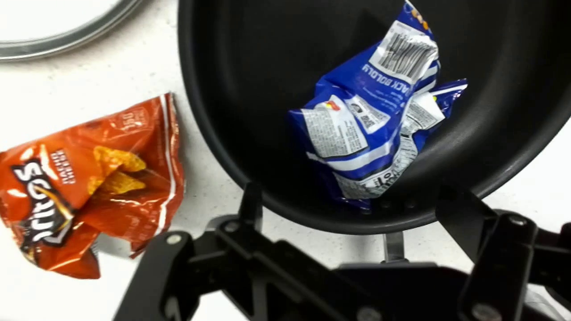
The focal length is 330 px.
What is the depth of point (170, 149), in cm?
24.5
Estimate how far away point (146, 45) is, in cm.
23.1
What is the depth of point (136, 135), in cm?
23.3
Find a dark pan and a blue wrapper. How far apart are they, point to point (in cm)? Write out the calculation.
Dark pan: pixel (262, 46), depth: about 23.7 cm
Blue wrapper: pixel (377, 107), depth: about 23.5 cm
Difference across the image: about 9.5 cm
Depth difference = 23.7 - 23.5 = 0.2 cm
Straight-line distance = sqrt(difference across the image^2 + depth difference^2) = sqrt(9.5^2 + 0.2^2) = 9.5 cm
